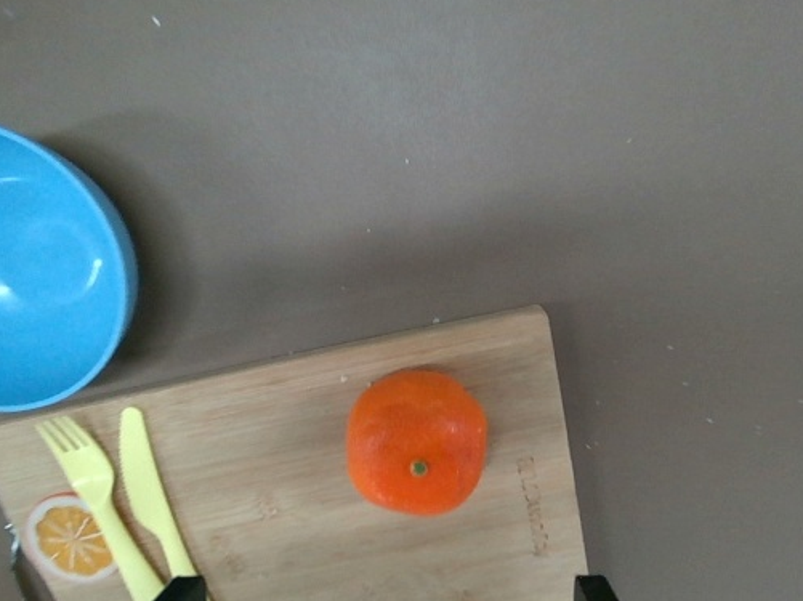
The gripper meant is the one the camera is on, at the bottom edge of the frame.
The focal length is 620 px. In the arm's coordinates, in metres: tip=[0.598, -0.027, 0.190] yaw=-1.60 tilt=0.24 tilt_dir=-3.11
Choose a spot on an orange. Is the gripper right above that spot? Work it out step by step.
Orange: at (419, 443)
Where the gripper would land: (405, 382)
Error right in the image ≈ 0.007 m
Error up in the image ≈ -0.022 m
Image right, in the arm's axes = (cos(yaw), sin(yaw)) = (cos(-1.60), sin(-1.60)) = (-0.029, -1.000)
Image up, in the arm's axes = (-sin(yaw), cos(yaw)) = (1.000, -0.029)
Move = error right * image right + error up * image up = 0.007 * (-0.029, -1.000) + (-0.022) * (1.000, -0.029) = (-0.022, -0.006) m
Goal = tip + move = (0.598, -0.027) + (-0.022, -0.006) = (0.576, -0.033) m
Distance to move = sqrt((-0.022)^2 + (-0.006)^2) = 0.023 m
Lined up (within 0.02 m)? 0.023 >= 0.02, so no
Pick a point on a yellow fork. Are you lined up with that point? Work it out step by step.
Yellow fork: at (98, 500)
Where the gripper would land: (405, 382)
Error right in the image ≈ -0.177 m
Error up in the image ≈ -0.076 m
Image right, in the arm's axes = (cos(yaw), sin(yaw)) = (cos(-1.60), sin(-1.60)) = (-0.029, -1.000)
Image up, in the arm's axes = (-sin(yaw), cos(yaw)) = (1.000, -0.029)
Move = error right * image right + error up * image up = -0.177 * (-0.029, -1.000) + (-0.076) * (1.000, -0.029) = (-0.071, 0.179) m
Goal = tip + move = (0.598, -0.027) + (-0.071, 0.179) = (0.527, 0.152) m
Distance to move = sqrt((-0.071)^2 + 0.179^2) = 0.193 m
Lined up (within 0.02 m)? 0.193 >= 0.02, so no
